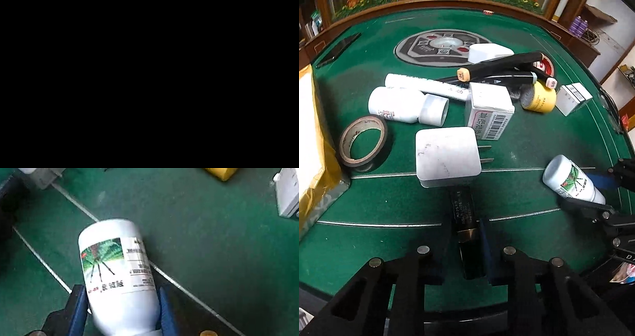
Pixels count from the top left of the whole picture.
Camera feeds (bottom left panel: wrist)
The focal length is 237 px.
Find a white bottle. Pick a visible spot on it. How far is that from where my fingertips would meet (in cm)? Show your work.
Where the fingertips would meet: pixel (124, 294), depth ≈ 12.9 cm
White bottle: pixel (120, 282), depth ≈ 10.2 cm
Forward = object depth − fingertip depth = 10.2 − 12.9 = -2.7 cm
Right of the fingertips ≈ -0.2 cm
Down from the fingertips ≈ -1.3 cm
Straight-line distance = √(forward² + right² + down²) = √((-2.7)² + (-0.2)² + (-1.3)²) = 3.0 cm
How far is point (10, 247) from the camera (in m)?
0.158
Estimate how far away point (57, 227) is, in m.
0.159
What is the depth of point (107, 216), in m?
0.157
